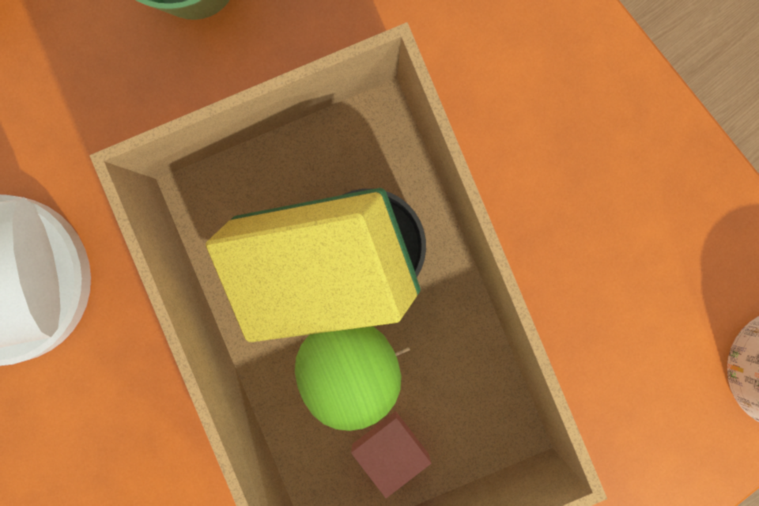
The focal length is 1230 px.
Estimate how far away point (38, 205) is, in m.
0.855
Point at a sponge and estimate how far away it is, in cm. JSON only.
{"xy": [315, 266], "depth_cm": 74.7}
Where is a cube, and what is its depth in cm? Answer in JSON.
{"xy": [390, 455], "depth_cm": 84.1}
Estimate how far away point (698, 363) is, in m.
0.884
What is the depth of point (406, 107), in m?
0.881
